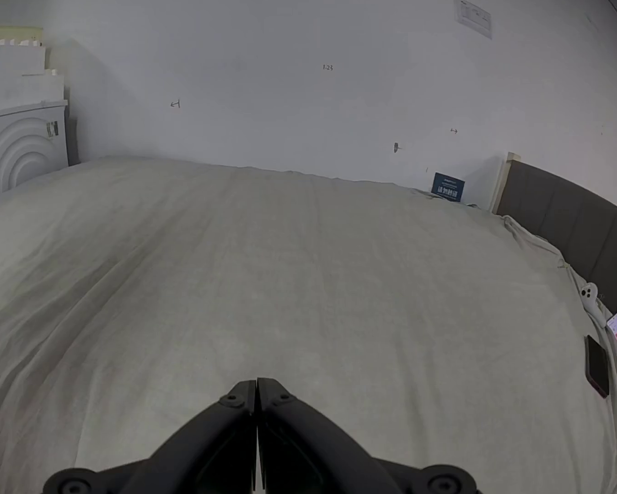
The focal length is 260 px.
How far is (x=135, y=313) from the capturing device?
216 mm

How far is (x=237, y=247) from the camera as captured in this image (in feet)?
1.212

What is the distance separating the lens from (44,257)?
0.244 meters

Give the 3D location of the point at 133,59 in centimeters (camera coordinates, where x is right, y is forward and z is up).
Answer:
(-74.9, 81.4, 90.6)

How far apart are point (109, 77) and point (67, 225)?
1.062 m

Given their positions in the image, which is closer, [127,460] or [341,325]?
[127,460]

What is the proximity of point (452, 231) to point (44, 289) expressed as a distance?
0.837 metres

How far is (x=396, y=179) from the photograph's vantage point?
1.134 m

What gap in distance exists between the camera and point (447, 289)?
378mm

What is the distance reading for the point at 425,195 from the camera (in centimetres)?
101.6

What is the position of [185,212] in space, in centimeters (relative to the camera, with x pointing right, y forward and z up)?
(-23.2, 45.4, 7.0)

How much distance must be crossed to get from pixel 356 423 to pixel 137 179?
30.86 inches

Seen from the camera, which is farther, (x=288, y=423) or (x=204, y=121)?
(x=204, y=121)

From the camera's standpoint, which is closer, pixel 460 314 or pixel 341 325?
pixel 341 325

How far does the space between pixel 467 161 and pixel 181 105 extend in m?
1.333

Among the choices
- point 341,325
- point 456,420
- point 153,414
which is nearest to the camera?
point 153,414

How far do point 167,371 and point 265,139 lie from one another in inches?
40.74

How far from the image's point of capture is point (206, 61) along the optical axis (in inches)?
34.35

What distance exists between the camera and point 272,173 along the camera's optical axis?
0.912 meters

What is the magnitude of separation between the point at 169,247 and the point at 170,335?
6.58 inches

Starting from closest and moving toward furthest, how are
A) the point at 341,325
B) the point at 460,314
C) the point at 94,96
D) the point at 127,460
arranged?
1. the point at 127,460
2. the point at 341,325
3. the point at 460,314
4. the point at 94,96

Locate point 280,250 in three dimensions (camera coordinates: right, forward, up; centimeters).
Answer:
(-4.2, 38.4, -0.5)

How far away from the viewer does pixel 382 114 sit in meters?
1.009
